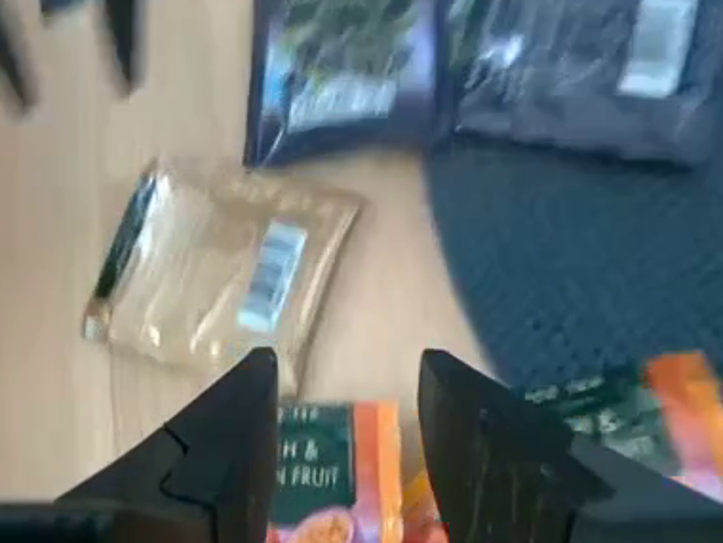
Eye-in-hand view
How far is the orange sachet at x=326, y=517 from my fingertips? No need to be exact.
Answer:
0.06 meters
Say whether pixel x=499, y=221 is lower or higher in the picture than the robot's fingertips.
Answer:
higher
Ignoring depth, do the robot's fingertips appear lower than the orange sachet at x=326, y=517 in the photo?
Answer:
no
